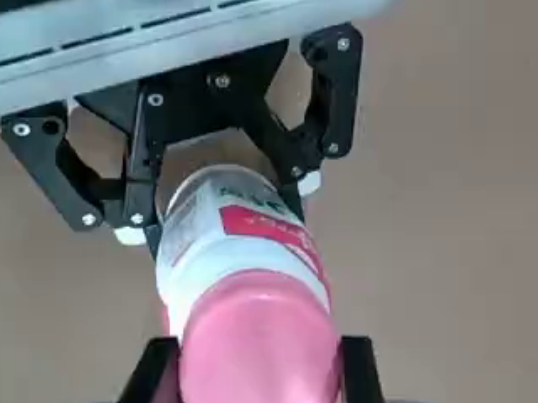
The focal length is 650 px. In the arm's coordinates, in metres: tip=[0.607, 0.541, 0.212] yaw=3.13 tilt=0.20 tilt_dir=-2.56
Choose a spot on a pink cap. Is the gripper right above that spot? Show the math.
Pink cap: at (251, 358)
Spot straight below the gripper: (264, 363)
Offset right in the picture ≈ -0.004 m
Offset up in the picture ≈ 0.005 m
Picture right, in the arm's axes = (cos(yaw), sin(yaw)) = (cos(3.13), sin(3.13)) = (-1.000, 0.012)
Picture up, in the arm's axes = (-sin(yaw), cos(yaw)) = (-0.012, -1.000)
Move = offset right × picture right + offset up × picture up = -0.004 × (-1.000, 0.012) + 0.005 × (-0.012, -1.000) = (0.004, -0.005) m
Target = tip + move = (0.607, 0.541) + (0.004, -0.005) = (0.611, 0.536) m
Length of the move = √(0.004² + (-0.005)²) = 0.006 m
Lined up (within 0.02 m)? 0.006 < 0.02, so yes
